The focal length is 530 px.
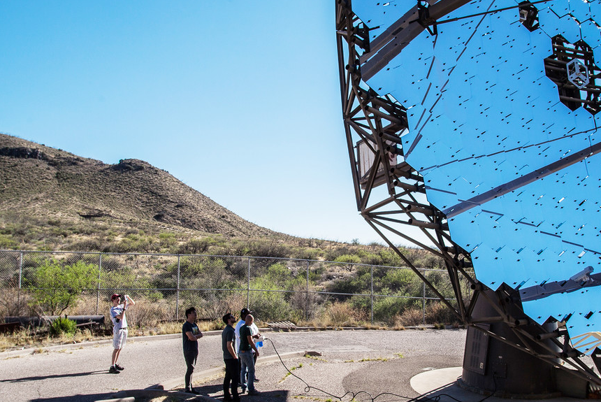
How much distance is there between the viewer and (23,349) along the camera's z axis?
16.3 m

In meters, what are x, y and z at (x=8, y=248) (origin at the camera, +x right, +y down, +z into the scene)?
(-16.79, 2.77, 34.22)

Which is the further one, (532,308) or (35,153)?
(35,153)

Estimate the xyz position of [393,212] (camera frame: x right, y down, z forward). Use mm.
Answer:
(1592, 190, 8839)

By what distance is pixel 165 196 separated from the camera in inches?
2606

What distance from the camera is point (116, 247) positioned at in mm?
38887

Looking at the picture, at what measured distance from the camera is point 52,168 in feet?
220

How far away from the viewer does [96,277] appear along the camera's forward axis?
21480mm

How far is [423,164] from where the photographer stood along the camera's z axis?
764 cm

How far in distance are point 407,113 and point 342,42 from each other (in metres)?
1.66

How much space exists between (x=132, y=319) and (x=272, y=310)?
559 centimetres

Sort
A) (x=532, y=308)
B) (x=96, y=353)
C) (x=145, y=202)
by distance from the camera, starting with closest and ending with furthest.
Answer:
(x=532, y=308)
(x=96, y=353)
(x=145, y=202)

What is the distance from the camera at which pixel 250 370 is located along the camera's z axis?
11047 millimetres

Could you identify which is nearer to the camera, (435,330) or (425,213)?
(425,213)

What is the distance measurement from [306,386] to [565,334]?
6231 mm

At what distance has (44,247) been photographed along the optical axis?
36095 millimetres

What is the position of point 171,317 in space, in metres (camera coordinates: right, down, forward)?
(-4.97, 4.65, 22.26)

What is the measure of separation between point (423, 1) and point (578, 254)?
4.32 m

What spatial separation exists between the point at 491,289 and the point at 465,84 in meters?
3.08

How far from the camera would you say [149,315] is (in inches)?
850

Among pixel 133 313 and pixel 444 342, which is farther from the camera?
pixel 133 313

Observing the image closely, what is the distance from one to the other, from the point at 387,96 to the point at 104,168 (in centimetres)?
6833

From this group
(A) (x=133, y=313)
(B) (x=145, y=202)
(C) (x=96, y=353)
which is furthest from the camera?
(B) (x=145, y=202)
